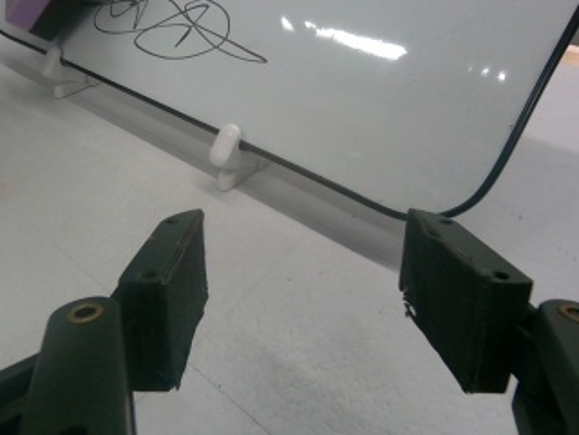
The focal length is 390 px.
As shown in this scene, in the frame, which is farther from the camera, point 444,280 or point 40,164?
point 40,164

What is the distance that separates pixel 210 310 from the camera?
165mm

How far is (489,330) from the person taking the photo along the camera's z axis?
0.07 metres

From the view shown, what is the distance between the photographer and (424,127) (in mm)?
167

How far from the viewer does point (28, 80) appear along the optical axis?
0.30m

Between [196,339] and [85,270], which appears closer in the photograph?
[196,339]

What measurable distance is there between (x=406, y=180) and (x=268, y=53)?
0.311 ft

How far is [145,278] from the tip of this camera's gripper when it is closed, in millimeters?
52

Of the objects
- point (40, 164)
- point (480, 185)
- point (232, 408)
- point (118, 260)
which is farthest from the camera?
point (40, 164)

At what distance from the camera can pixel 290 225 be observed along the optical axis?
7.95 inches

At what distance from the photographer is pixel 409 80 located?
0.558 feet

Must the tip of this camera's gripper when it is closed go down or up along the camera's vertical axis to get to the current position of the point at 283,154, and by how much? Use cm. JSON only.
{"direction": "up", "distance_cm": 3.7}

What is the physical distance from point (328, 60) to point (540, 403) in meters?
0.16

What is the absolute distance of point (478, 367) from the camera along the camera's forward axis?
0.244 ft

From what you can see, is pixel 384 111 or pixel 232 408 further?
pixel 384 111

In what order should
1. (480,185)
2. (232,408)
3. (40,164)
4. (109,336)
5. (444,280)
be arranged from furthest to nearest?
(40,164), (480,185), (232,408), (444,280), (109,336)

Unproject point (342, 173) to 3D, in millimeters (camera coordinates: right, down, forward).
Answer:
(24, -20, 182)

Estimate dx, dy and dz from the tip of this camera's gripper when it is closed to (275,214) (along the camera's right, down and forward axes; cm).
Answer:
(-1.0, -0.8, 9.4)

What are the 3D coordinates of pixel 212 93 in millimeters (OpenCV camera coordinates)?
(-42, -68, 213)

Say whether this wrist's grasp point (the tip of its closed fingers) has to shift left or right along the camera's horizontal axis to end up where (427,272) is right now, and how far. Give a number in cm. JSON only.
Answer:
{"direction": "right", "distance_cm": 2.8}

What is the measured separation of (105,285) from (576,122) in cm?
32.0

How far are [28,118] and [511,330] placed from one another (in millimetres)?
305

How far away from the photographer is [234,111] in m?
0.21

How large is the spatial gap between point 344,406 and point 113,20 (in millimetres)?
261

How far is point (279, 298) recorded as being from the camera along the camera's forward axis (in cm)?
17.1

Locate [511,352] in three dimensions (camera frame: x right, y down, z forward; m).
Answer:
(0.040, 0.024, 0.073)
